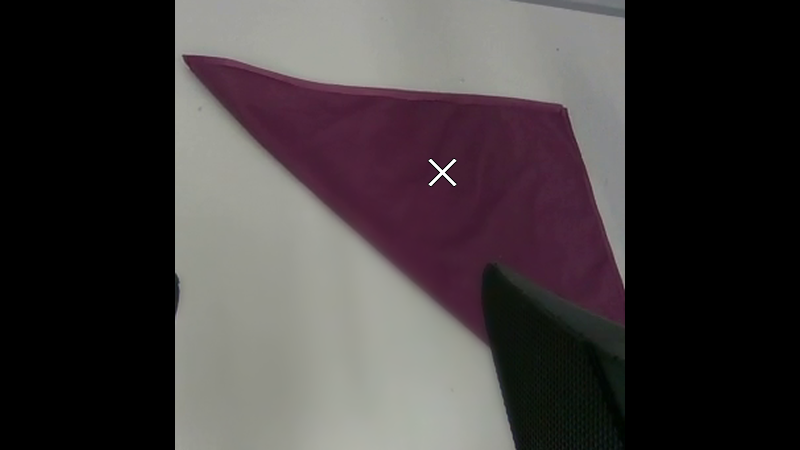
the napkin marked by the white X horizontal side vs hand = Right
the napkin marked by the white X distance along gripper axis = 31.0 cm
